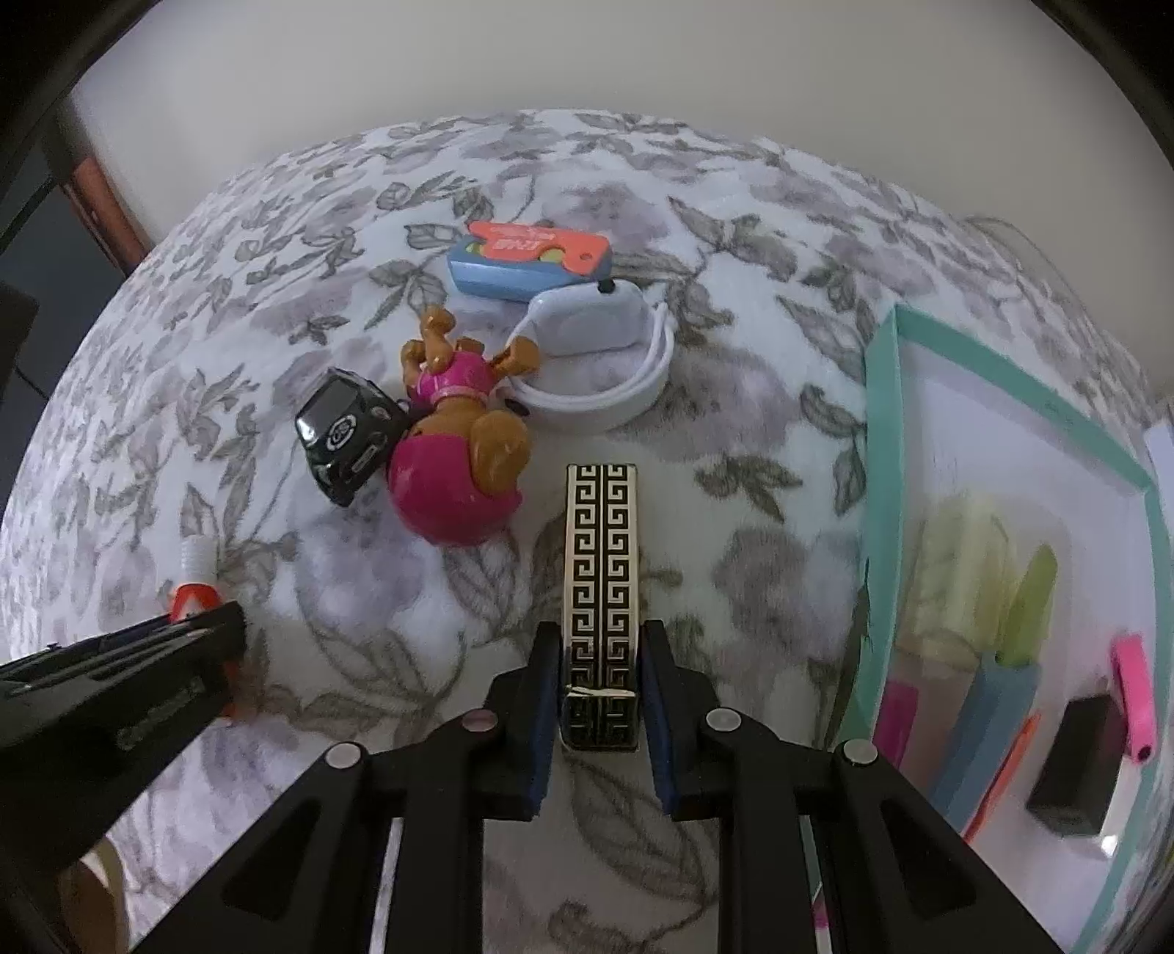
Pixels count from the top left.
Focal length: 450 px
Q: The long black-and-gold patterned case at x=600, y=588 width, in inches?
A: About 0.8 inches.
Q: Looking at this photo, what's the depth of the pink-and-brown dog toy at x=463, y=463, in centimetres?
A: About 10.9 centimetres.
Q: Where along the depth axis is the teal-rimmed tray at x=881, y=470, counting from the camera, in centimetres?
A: About 12.3 centimetres.
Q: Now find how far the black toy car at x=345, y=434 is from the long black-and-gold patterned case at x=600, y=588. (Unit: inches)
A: About 3.2 inches.
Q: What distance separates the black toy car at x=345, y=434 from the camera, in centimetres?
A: About 10.7 centimetres.
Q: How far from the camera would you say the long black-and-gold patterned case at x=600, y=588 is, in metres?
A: About 0.116 metres.
